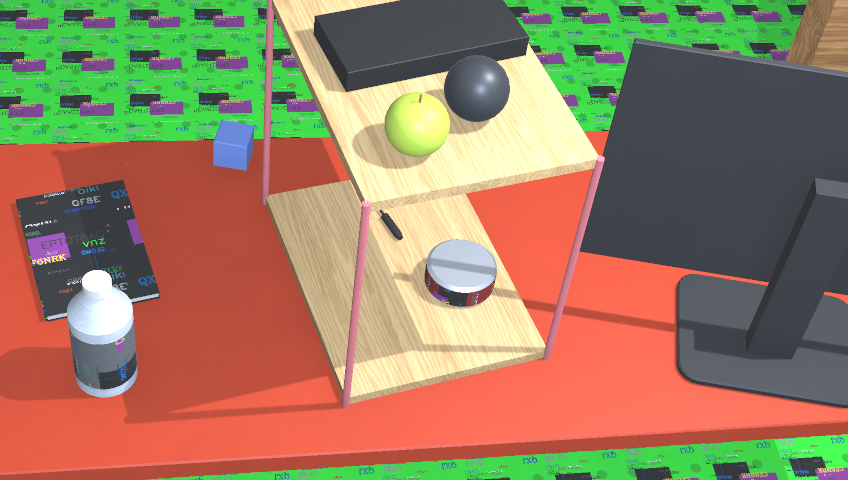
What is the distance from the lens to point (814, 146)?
1.443m

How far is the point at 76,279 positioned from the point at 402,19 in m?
0.500

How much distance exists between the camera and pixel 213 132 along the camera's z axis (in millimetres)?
3014

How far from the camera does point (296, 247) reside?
168.7cm

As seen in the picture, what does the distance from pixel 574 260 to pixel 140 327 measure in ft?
1.660

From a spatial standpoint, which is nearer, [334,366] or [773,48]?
[334,366]

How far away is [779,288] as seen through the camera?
1566 millimetres

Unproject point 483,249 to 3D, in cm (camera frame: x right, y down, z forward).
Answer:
(7.2, 1.1, 166.8)

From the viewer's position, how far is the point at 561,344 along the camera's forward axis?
1643 millimetres

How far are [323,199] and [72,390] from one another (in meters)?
0.405

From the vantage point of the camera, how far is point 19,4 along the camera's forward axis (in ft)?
10.625

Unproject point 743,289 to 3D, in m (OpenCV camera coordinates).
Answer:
(0.398, 0.062, 1.720)

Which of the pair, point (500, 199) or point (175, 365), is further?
point (500, 199)

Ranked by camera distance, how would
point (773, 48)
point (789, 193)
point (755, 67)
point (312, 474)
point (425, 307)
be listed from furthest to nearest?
point (773, 48)
point (312, 474)
point (425, 307)
point (789, 193)
point (755, 67)

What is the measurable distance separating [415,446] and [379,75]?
0.411m

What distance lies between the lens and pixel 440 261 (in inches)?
64.88

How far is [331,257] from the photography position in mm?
1681
